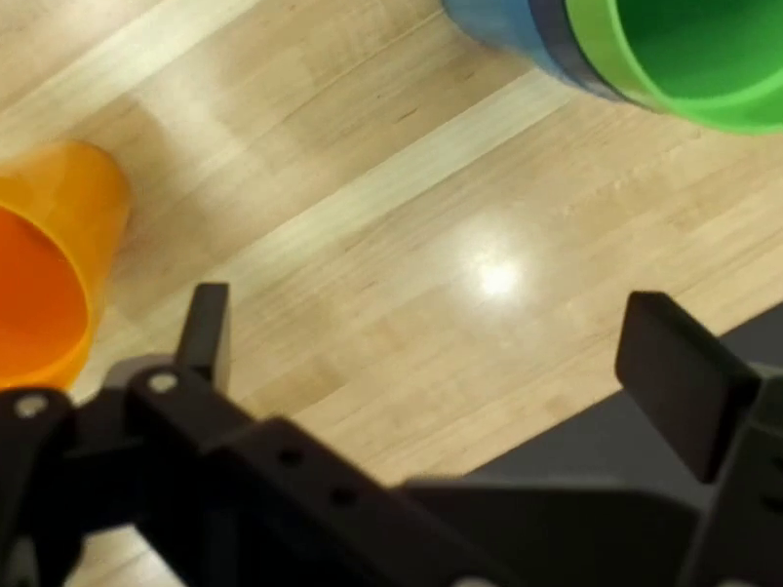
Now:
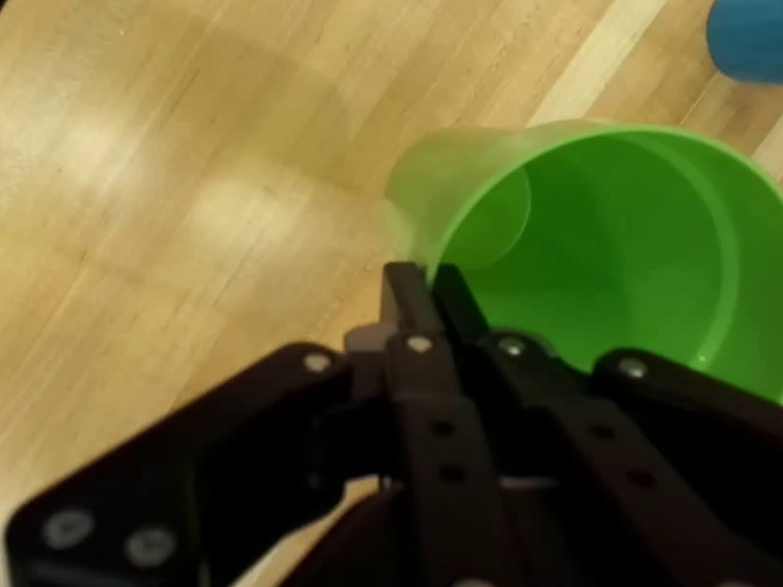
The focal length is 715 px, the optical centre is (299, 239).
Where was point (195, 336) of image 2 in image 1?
out of view
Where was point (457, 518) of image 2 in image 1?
on the gripper
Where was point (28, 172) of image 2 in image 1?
out of view
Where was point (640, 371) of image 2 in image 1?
on the gripper
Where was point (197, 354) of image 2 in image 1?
out of view
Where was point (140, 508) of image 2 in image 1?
on the gripper
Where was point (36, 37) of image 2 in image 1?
out of view
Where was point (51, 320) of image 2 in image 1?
out of view
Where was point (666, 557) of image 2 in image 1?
on the gripper
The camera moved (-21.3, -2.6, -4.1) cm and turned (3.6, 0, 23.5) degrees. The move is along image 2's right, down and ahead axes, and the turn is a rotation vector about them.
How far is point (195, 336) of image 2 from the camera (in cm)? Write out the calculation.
In image 1: out of view, so can't triangulate
Estimated depth ~ 39.8 cm
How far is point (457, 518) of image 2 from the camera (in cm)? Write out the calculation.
In image 1: it moves with the camera, so can't triangulate
Estimated depth ~ 7.8 cm
